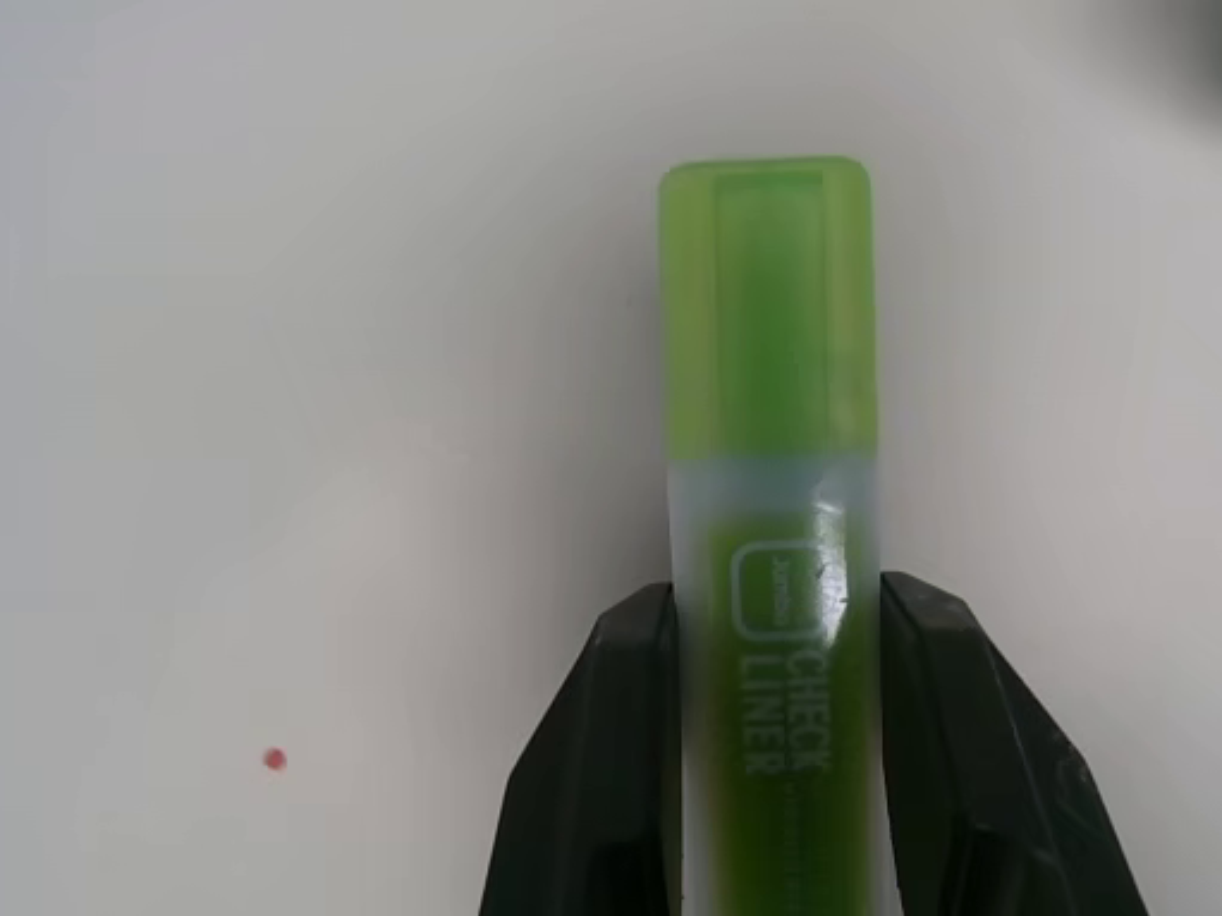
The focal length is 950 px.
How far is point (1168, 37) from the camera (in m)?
0.153
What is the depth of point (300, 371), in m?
0.175
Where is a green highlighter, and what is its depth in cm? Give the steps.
Location: (764, 237)
Edges: (675, 577), (876, 571)
Apparent size = √((876 - 675)² + (577 - 571)²) = 201 px
Real size ≈ 2.3 cm
Depth = focal length · real size / apparent size = 950 · 2.3 / 201 = 10.9 cm
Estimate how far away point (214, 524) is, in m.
0.179
